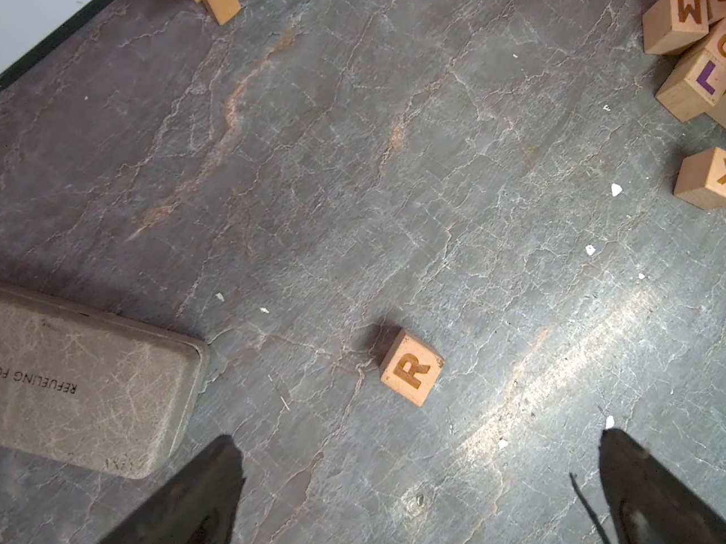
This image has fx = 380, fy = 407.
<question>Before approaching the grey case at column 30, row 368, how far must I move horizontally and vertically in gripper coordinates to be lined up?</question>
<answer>Left: 20.9 centimeters, then down: 6.2 centimeters.</answer>
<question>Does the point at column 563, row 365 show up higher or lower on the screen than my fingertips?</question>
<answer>Higher.</answer>
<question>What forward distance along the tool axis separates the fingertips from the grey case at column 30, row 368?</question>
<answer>Roughly 8.8 centimeters.</answer>
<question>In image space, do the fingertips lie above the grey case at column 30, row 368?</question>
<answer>No.</answer>
